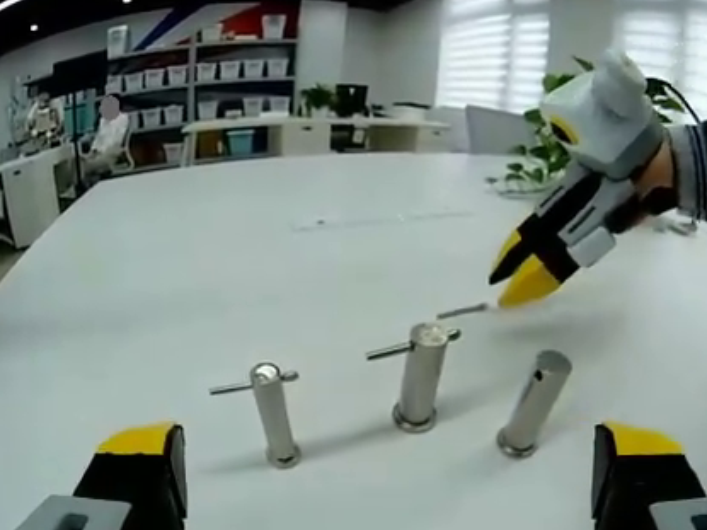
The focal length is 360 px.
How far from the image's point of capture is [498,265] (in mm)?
280

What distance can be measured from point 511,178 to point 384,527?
0.699 metres

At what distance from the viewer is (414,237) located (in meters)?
0.464

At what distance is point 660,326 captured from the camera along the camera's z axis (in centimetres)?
27.6

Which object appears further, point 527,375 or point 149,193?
point 149,193

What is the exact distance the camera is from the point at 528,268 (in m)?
0.243

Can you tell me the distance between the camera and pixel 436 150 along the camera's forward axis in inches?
123.86

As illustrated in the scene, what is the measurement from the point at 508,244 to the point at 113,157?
4.108 m

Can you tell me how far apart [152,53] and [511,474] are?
5.576 metres

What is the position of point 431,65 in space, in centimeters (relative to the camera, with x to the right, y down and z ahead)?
(95.9, -256.0, 404.1)

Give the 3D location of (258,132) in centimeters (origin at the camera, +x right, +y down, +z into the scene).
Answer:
(-127.6, -174.8, 443.2)

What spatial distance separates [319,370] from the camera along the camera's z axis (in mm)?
238

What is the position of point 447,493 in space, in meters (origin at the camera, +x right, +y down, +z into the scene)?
(0.046, 0.116, 0.152)

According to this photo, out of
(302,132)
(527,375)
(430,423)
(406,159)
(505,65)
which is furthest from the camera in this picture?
(505,65)

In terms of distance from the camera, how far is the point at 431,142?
3097mm

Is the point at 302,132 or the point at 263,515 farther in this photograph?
the point at 302,132

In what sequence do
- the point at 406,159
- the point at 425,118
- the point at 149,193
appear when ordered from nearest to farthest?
the point at 149,193
the point at 406,159
the point at 425,118

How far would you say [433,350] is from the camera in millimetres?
166

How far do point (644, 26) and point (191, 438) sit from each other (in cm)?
304.1

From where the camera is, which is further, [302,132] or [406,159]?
[302,132]

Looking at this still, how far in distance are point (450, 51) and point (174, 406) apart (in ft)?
14.889

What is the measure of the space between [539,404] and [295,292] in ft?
0.769

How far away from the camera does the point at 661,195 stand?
18.7 centimetres
